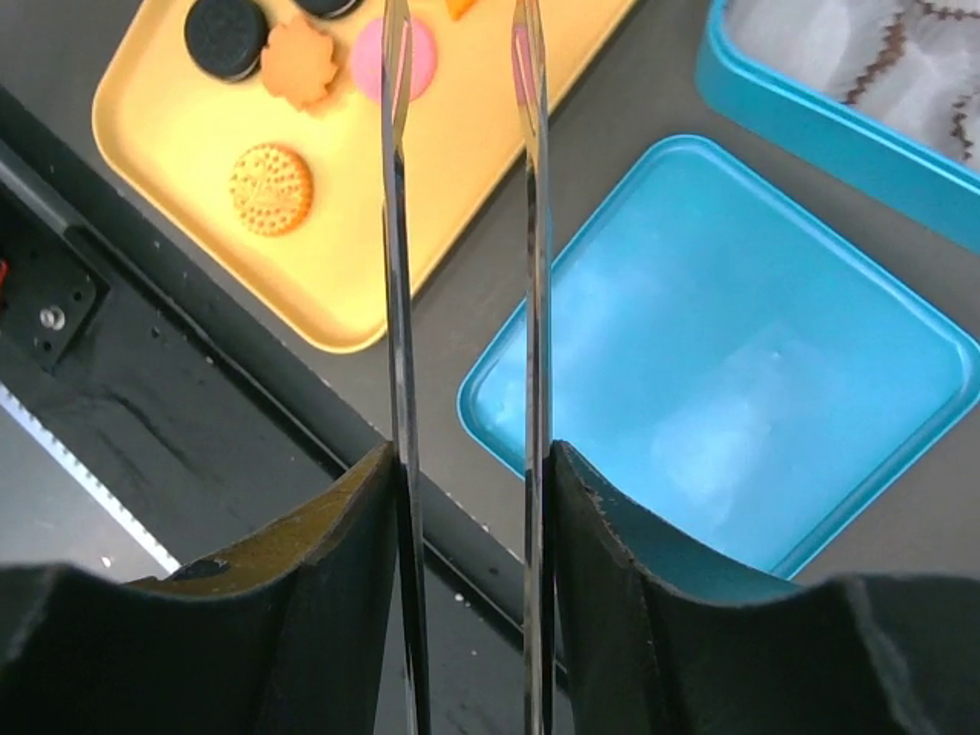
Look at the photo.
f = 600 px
Scanning the image from right to left, is the pink cookie seen at (365, 57) passed before the blue lid? no
If this photo were mirrored left-to-right, would the pink cookie seen at (365, 57) appear on the right or left of the blue lid? right
Is it false that the yellow tray seen at (172, 126) sits right of the photo's centre? yes
